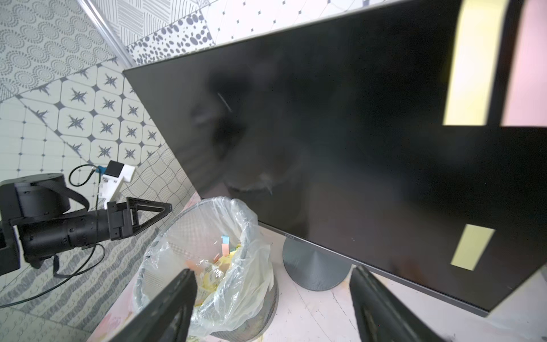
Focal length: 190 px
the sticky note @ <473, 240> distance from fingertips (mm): 248
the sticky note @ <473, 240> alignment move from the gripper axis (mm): right 219 / down 71
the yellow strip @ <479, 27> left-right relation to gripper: right
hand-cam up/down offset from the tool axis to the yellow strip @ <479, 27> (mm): up 107
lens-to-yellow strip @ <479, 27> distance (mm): 116
